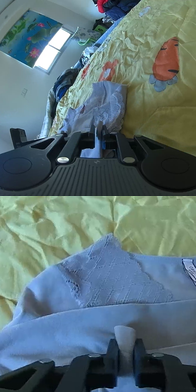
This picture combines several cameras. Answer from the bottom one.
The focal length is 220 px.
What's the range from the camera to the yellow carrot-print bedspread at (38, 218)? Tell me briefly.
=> 248 millimetres.
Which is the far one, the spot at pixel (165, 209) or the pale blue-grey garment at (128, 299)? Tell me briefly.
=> The spot at pixel (165, 209) is farther.
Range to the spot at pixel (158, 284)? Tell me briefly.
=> It's 202 millimetres away.
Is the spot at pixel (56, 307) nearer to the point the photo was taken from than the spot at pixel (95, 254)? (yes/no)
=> Yes.
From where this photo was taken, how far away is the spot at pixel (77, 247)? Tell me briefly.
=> It's about 226 millimetres away.
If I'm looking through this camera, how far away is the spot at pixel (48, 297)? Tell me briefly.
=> 174 millimetres or so.
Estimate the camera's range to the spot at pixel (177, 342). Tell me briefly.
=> It's 163 millimetres away.
